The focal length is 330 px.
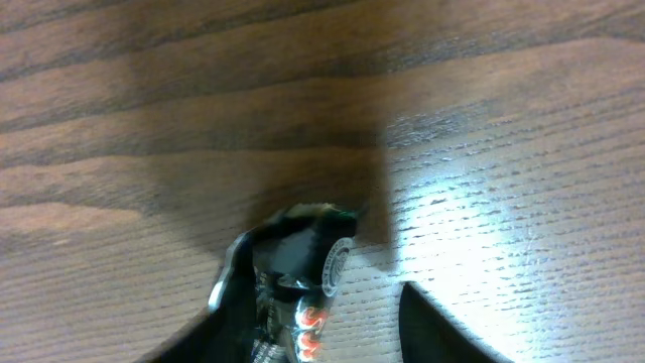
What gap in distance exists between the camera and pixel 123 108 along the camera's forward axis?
0.087 m

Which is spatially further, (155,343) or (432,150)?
(155,343)

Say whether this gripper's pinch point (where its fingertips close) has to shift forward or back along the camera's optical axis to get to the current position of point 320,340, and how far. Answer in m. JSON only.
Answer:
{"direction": "forward", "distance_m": 0.023}

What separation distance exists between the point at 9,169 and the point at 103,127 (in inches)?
1.36

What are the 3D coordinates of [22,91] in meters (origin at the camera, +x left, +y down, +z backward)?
(0.080, -0.024, -0.086)

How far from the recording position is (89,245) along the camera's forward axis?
0.346ft

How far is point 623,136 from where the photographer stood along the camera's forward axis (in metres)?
0.084

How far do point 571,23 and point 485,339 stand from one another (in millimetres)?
100

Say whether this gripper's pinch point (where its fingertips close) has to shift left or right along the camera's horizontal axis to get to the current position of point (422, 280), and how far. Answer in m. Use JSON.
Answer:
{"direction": "right", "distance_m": 0.033}

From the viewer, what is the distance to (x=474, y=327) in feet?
0.369

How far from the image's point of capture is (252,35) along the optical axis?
78 millimetres

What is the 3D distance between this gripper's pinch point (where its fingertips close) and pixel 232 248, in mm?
31

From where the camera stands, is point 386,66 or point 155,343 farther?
point 155,343

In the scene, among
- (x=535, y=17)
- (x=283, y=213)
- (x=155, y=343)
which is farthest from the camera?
(x=155, y=343)

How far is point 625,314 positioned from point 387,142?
0.101 metres

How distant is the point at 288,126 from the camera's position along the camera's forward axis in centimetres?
8.7

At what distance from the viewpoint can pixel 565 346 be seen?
114mm

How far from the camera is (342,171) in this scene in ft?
0.300

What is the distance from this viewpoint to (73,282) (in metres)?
0.112

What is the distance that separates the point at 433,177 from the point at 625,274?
7.1 centimetres

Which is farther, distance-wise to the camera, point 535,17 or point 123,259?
point 123,259

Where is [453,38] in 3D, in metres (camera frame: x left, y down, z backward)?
(-0.030, -0.034, -0.077)

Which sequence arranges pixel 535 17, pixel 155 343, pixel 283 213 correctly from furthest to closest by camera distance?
pixel 155 343
pixel 283 213
pixel 535 17

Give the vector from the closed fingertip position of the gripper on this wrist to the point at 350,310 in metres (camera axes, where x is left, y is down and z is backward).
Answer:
(-0.010, 0.010, -0.016)

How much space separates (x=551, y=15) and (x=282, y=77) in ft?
0.210

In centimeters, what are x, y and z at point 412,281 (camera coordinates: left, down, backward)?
(-2.8, 3.2, -10.6)

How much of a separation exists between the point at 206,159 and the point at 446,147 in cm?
6.6
